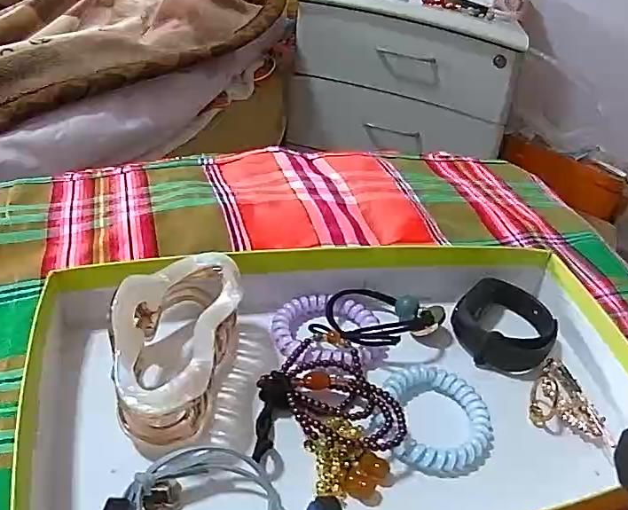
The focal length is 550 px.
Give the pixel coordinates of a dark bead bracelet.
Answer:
(339,405)

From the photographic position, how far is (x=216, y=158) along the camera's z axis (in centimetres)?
40.1

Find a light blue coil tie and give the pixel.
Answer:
(445, 423)

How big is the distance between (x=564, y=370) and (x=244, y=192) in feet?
0.718

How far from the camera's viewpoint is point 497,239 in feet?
1.226

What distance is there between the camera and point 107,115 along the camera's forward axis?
586 millimetres

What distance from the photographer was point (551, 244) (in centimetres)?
37.8

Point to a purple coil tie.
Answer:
(293,318)

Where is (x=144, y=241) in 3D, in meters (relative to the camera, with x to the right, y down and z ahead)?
(-0.096, -0.009, 0.302)

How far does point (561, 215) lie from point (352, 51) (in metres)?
0.591

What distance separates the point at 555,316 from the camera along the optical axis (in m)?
0.301

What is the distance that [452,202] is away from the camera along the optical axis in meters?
0.397

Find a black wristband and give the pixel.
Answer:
[507,325]

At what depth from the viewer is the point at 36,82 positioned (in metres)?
0.549

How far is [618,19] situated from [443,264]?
121.4 cm

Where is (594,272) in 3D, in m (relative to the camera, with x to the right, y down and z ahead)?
(0.202, 0.003, 0.356)

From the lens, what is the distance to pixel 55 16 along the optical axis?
948 mm

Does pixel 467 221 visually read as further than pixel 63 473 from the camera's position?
Yes

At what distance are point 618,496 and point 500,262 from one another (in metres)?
0.150

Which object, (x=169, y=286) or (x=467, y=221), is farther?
(x=467, y=221)

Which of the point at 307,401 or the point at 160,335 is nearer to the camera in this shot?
the point at 307,401

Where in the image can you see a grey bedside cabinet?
(405,73)
